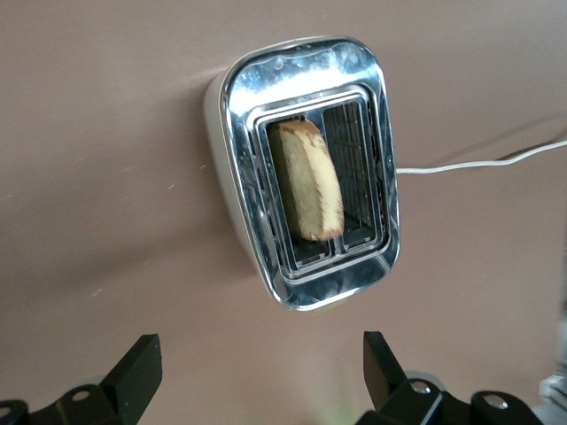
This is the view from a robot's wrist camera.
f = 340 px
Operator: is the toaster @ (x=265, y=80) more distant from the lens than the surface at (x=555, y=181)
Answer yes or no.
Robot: no
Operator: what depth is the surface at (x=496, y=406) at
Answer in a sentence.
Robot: Judging by eye, the surface at (x=496, y=406) is 9.2 centimeters from the camera.
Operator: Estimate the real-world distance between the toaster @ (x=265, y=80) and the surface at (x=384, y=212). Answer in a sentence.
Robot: Taking depth into account, the toaster @ (x=265, y=80) and the surface at (x=384, y=212) are 17.1 centimeters apart.
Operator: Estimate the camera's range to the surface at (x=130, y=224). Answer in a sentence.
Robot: From the lens, the surface at (x=130, y=224) is about 43.6 centimeters away.
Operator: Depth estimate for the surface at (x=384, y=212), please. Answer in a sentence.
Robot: From the lens, the surface at (x=384, y=212) is about 34.2 centimeters away.
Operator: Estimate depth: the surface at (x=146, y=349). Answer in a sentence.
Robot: The distance between the lens and the surface at (x=146, y=349) is 13.6 centimeters.
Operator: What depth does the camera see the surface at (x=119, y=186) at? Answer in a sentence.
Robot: The surface at (x=119, y=186) is at a depth of 42.0 centimeters.
